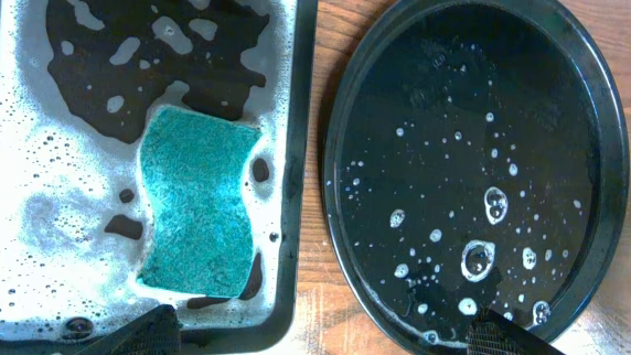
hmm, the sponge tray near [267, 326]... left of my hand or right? left
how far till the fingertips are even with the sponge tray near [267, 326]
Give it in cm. 12.4
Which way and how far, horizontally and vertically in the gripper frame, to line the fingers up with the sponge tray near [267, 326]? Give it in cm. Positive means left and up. [4.2, -12.8]
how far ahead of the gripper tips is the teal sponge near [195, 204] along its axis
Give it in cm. 13.2
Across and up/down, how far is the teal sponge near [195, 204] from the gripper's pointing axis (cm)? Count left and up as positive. [8.2, -3.1]
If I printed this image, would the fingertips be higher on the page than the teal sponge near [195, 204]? no
